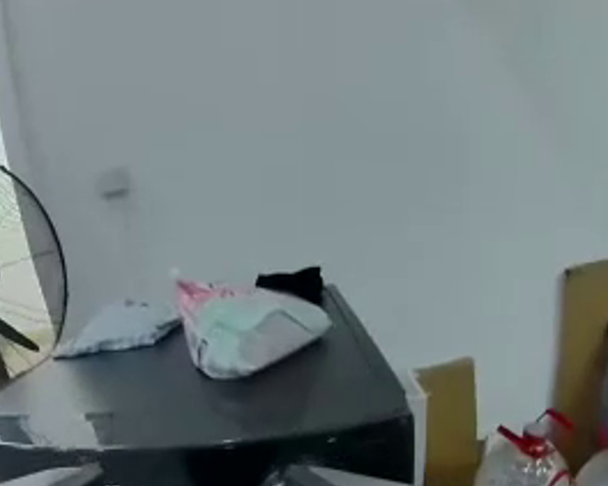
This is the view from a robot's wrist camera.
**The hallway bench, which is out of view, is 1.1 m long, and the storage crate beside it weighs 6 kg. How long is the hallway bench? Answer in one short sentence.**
The hallway bench is 1.1 m long.

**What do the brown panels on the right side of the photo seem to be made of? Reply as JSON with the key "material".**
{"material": "cardboard"}

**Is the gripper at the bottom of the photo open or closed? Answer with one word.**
Open

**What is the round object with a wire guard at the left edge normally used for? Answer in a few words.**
Blowing air to cool people

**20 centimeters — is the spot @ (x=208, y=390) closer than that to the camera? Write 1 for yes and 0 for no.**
0

